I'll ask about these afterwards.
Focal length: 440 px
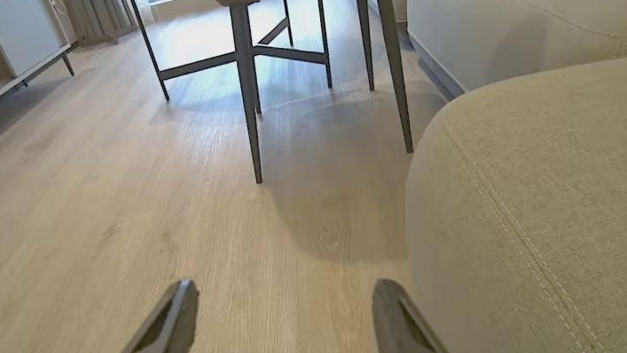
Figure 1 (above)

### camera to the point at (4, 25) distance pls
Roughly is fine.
80 inches

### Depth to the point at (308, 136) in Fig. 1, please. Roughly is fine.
52 inches

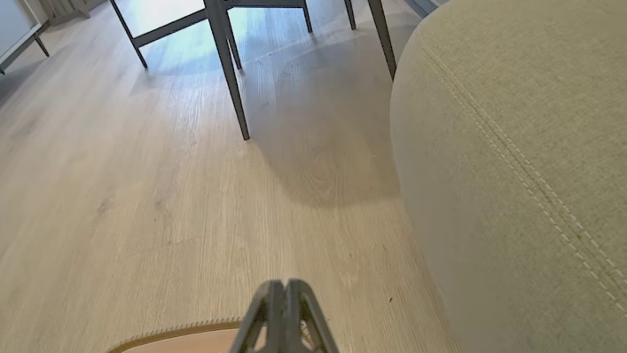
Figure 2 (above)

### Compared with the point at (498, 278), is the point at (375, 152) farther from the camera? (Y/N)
Y

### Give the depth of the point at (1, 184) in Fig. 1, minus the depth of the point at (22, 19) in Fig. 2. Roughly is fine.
-35 inches

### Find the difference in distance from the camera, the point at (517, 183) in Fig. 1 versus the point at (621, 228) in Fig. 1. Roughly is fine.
3 inches

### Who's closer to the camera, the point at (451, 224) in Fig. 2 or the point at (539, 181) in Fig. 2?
the point at (539, 181) in Fig. 2

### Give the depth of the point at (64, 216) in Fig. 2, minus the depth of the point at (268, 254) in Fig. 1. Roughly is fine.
8 inches

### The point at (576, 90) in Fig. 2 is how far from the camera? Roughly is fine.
12 inches

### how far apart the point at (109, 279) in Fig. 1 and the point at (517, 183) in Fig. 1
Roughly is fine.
33 inches

